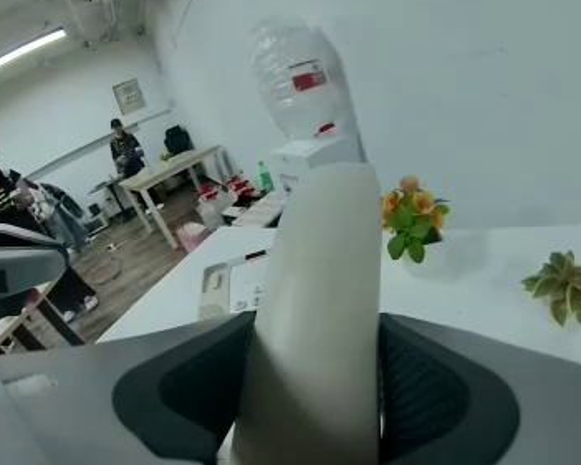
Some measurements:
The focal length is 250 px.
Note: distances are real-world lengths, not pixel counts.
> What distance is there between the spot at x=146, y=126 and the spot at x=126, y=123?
0.366 m.
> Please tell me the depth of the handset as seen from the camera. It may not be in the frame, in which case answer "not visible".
0.097 m.
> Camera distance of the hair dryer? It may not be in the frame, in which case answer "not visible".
not visible
